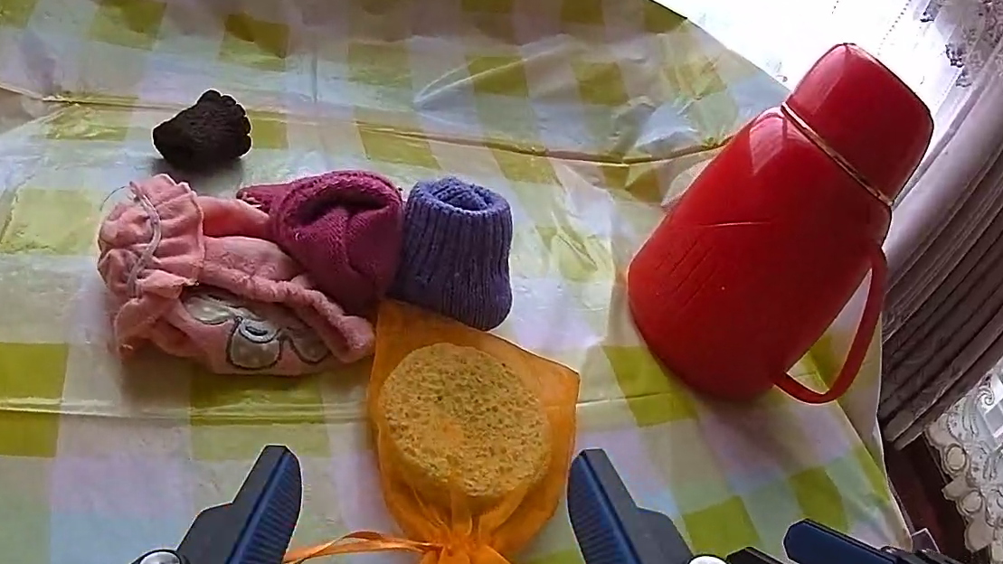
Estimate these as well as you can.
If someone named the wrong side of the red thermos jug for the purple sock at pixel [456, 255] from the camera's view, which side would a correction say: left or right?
left
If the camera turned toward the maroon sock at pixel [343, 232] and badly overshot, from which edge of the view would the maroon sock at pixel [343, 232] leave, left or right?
right
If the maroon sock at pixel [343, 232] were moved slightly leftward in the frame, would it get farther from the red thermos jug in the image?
yes
